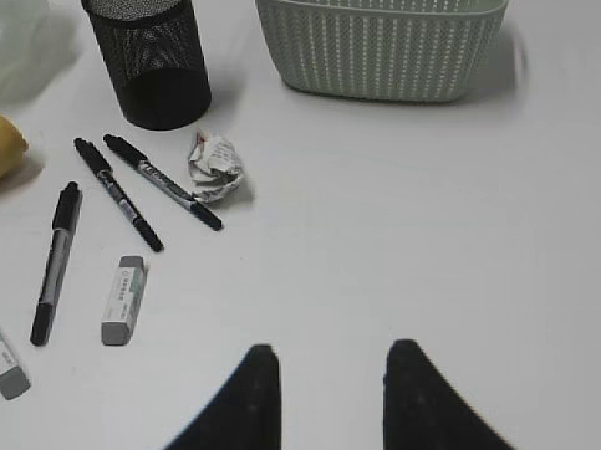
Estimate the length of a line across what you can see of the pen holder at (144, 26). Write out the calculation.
Actual size ≈ 7.1 cm
Edges: (106, 63), (199, 44)
Apparent size = √((199 - 106)² + (63 - 44)²) = 95 px
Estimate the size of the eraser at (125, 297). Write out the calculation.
Actual size ≈ 6.1 cm
Edges: (112, 344), (137, 257)
Apparent size = √((137 - 112)² + (344 - 257)²) = 91 px
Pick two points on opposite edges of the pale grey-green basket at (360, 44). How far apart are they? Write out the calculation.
Actual size ≈ 17.4 cm
Edges: (268, 45), (489, 45)
Apparent size = 489 - 268 = 221 px
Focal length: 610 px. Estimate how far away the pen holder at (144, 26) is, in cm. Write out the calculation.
Depth = focal length × actual size / apparent size = 610 × 7.1 / 95 = 45.6 cm
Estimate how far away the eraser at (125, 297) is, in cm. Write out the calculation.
Depth = focal length × actual size / apparent size = 610 × 6.1 / 91 = 40.9 cm
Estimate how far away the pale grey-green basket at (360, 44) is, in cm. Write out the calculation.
Depth = focal length × actual size / apparent size = 610 × 17.4 / 221 = 48.0 cm
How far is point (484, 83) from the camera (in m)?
0.530
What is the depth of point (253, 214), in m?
0.439
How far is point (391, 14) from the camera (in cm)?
44.5
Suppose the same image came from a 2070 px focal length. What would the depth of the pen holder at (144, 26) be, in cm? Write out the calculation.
Depth = focal length × actual size / apparent size = 2070 × 7.1 / 95 = 154.7 cm
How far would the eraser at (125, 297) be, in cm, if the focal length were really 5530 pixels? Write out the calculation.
Depth = focal length × actual size / apparent size = 5530 × 6.1 / 91 = 370.7 cm
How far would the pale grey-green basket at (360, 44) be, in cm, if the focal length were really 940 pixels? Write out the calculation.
Depth = focal length × actual size / apparent size = 940 × 17.4 / 221 = 74.0 cm
